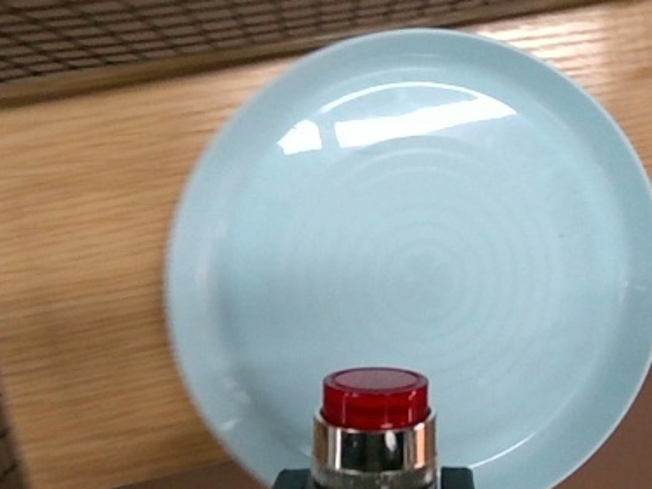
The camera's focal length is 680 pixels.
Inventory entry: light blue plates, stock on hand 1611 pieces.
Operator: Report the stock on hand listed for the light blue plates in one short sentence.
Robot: The stock on hand is 1611 pieces.
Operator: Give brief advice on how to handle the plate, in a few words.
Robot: Grip the rim gently, keep level
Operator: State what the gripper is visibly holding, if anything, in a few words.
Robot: Nothing visible
Operator: Which object has the greater depth, the plate at (412, 261) or the red button at (371, 422)?
Robot: The plate.
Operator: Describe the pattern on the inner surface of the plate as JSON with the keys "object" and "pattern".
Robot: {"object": "plate", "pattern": "concentric rings"}
